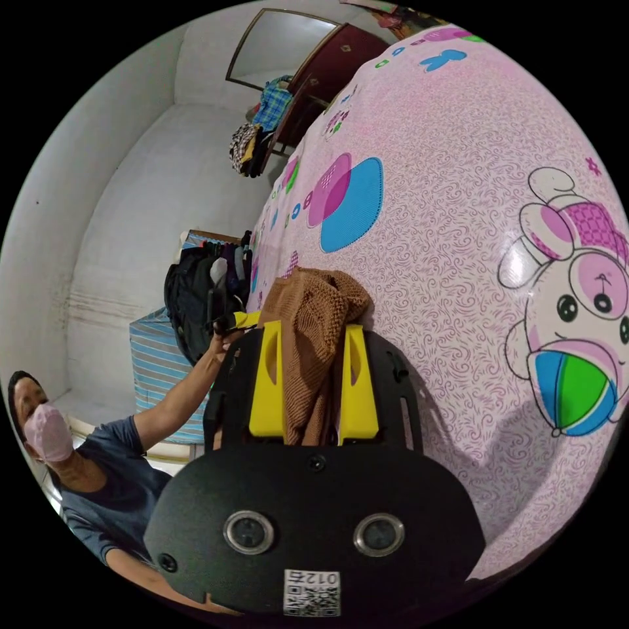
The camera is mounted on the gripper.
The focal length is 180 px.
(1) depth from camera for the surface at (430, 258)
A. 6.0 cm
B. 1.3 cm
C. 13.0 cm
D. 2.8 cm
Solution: C
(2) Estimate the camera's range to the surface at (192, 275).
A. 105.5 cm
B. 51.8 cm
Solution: A
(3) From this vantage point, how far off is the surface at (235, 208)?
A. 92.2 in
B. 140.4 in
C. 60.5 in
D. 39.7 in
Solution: A
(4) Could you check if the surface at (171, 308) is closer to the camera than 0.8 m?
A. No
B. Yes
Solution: A
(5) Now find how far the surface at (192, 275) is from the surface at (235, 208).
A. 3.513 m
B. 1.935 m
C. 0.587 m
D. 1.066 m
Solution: B
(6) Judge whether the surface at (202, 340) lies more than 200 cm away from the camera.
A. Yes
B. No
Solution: B
